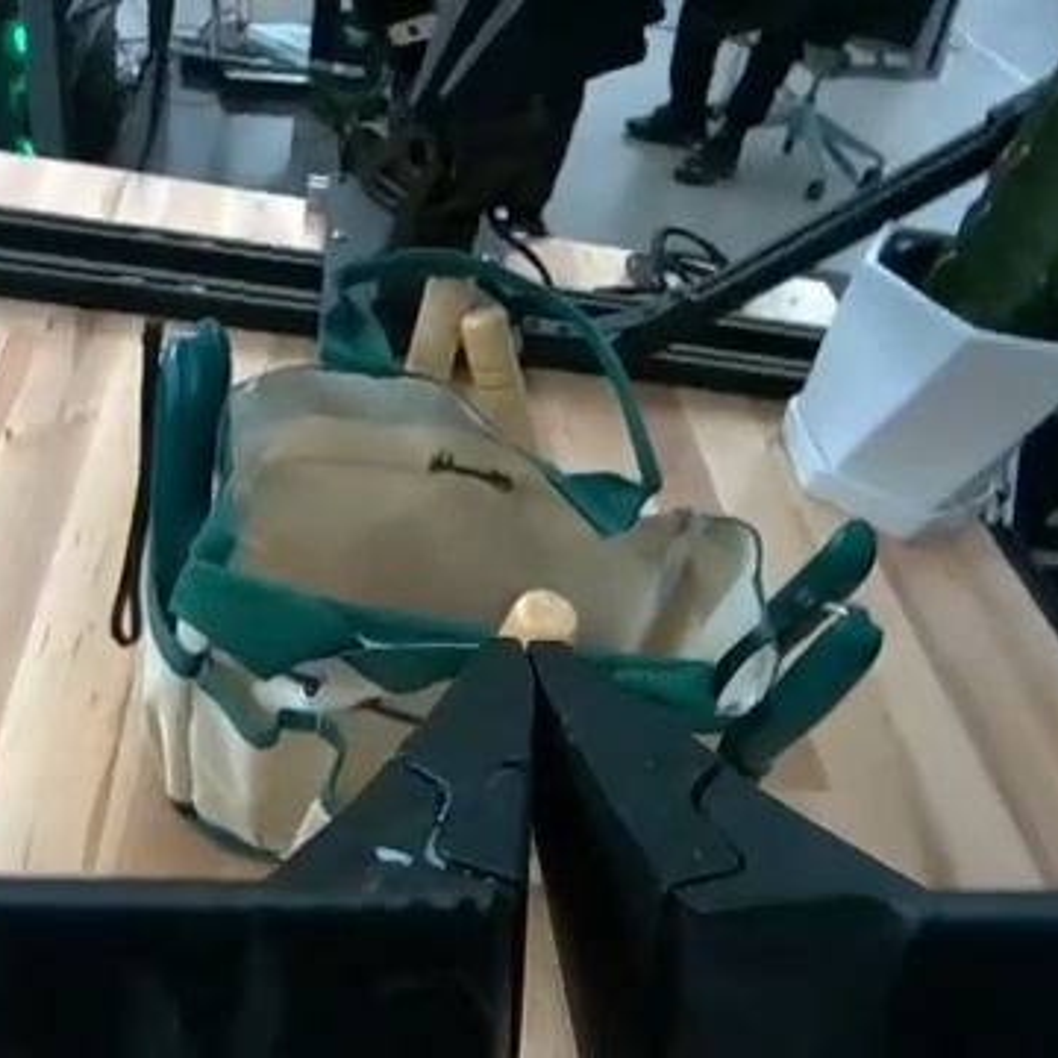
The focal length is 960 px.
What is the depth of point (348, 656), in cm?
26.6
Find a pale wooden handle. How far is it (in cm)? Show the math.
Position in the image: (448, 295)
Endpoints: (426, 375), (453, 279)
Apparent span = √((453 − 426)² + (375 − 279)²) = 100 px
Actual span ≈ 3.6 cm
Distance = focal length × actual span / apparent span = 960 × 3.6 / 100 = 34.6 cm
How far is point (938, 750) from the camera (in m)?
0.460
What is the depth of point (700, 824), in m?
0.065
